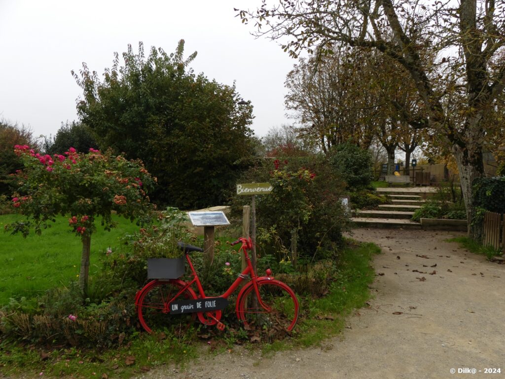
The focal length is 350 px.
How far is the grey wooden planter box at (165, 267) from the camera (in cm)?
376.0
